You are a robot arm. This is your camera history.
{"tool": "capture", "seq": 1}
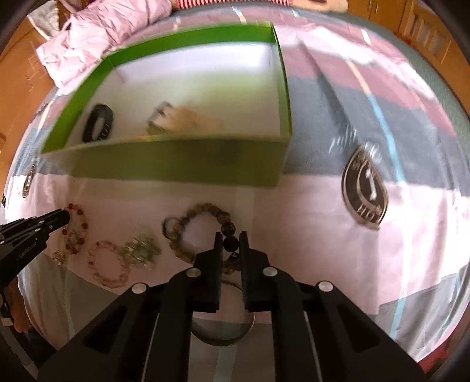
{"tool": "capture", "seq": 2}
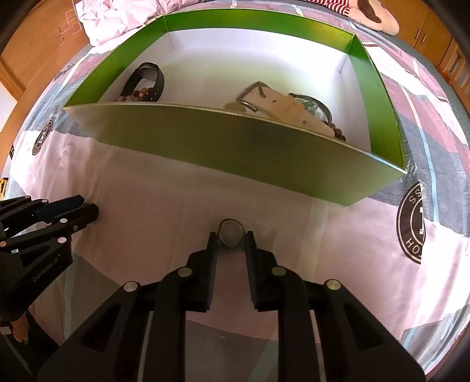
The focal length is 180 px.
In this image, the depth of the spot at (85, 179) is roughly 15.3 cm.
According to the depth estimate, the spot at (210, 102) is 16.9 cm from the camera.
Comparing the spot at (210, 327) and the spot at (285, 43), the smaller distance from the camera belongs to the spot at (210, 327).
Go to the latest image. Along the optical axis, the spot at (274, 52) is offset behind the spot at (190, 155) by 5.8 cm.
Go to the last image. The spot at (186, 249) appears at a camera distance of 12.7 cm.
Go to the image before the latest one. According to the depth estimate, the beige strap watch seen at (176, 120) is 11.6 cm from the camera.
